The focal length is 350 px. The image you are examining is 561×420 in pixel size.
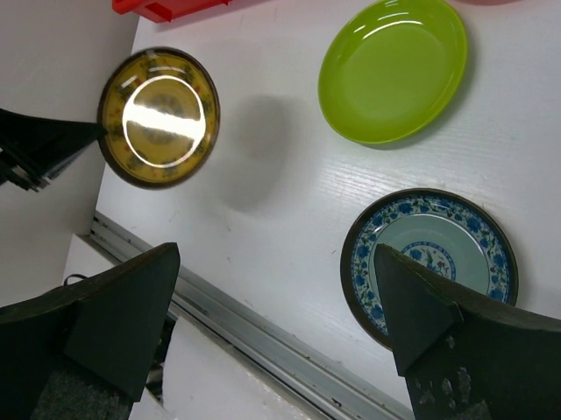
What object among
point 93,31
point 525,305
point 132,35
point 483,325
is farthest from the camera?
point 132,35

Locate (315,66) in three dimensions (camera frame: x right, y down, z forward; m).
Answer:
(0.032, -0.167, 0.406)

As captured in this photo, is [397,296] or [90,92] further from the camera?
[90,92]

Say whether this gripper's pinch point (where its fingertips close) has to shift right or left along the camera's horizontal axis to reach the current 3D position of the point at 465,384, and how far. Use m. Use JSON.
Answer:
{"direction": "right", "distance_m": 0.044}

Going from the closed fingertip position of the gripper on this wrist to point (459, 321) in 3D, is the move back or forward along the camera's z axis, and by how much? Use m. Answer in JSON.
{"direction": "back", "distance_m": 0.075}

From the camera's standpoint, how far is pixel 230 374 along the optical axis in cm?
43.3

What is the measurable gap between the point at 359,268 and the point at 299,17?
316 millimetres

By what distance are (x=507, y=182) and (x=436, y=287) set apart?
23.6 centimetres

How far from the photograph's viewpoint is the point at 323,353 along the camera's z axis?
0.366 meters

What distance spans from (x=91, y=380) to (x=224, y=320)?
0.395 m

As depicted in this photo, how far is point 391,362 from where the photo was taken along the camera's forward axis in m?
0.322

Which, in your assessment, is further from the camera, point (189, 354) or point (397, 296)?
point (189, 354)

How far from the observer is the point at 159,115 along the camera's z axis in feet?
1.209

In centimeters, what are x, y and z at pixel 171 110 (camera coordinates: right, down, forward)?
(-12.4, -10.3, 36.4)

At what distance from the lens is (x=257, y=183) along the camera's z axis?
1.455 ft

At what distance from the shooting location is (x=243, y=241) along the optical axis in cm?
45.0

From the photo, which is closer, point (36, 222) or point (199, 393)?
point (199, 393)

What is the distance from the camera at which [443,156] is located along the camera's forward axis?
0.311 m

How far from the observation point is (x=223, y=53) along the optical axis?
1.668 feet

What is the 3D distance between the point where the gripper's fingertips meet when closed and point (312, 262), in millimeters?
240

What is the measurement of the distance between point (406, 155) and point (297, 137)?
0.135 metres

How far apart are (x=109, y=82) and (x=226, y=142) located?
0.539 ft

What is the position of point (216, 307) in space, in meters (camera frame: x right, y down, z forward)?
(-0.100, 0.138, 0.474)

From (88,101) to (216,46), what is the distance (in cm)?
34.1

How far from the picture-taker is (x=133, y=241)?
62.3 cm

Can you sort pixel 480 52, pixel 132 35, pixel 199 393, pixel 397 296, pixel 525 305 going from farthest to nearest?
pixel 132 35, pixel 199 393, pixel 480 52, pixel 525 305, pixel 397 296

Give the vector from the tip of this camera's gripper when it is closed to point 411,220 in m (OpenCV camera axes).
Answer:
(0.121, -0.007, 0.171)
